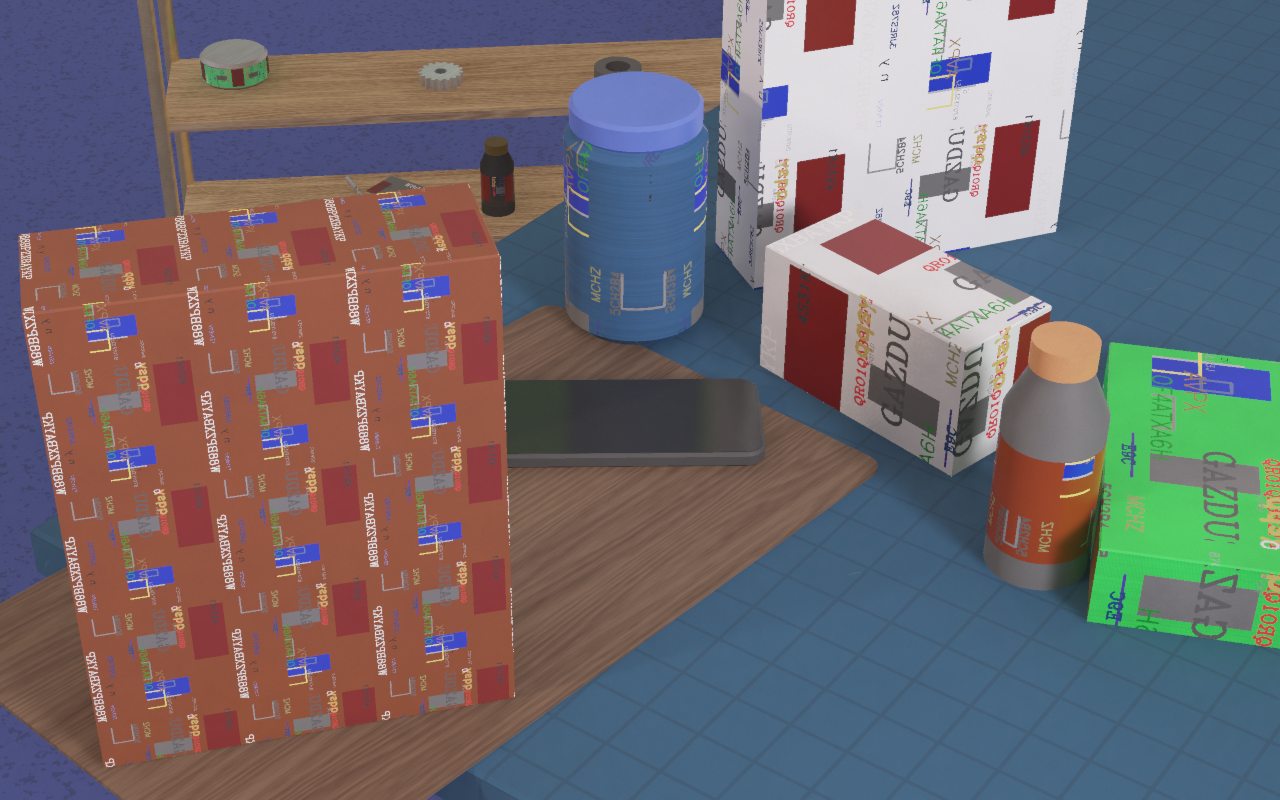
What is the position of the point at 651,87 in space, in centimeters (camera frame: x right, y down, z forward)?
(0.6, -16.2, 107.6)

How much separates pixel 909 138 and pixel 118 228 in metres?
0.51

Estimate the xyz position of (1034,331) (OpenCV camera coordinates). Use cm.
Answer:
(17.1, -3.0, 90.2)

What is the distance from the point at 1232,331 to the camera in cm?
113.2

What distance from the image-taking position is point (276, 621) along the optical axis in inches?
32.34

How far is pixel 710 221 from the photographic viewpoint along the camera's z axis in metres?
1.23

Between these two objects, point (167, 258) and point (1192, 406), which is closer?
point (167, 258)

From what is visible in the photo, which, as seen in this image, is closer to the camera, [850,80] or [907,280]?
[907,280]

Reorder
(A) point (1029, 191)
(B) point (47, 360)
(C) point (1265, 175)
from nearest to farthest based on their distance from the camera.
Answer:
(B) point (47, 360), (A) point (1029, 191), (C) point (1265, 175)

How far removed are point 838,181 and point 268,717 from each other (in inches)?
18.41

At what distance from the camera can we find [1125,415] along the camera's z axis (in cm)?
98.8

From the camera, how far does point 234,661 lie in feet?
2.71

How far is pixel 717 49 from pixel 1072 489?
1876 millimetres

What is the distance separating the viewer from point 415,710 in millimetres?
866

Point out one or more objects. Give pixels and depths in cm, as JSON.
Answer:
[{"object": "jar", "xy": [635, 207], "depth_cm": 105.8}]

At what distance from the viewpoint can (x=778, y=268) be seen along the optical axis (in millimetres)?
1057

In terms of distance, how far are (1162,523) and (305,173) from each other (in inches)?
96.13

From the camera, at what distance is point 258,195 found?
108.17 inches
